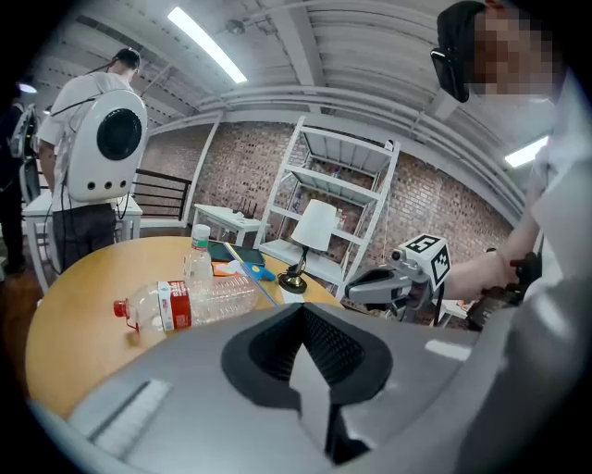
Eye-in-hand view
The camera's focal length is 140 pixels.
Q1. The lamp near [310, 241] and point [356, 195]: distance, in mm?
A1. About 1105 millimetres

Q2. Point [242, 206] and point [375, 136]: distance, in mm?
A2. About 2234 millimetres

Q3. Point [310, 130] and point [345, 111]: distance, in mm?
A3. About 1054 millimetres

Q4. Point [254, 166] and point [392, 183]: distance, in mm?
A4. About 2027 millimetres

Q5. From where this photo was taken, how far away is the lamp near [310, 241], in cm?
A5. About 51.2 centimetres

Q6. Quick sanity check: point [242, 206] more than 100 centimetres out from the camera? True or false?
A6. True

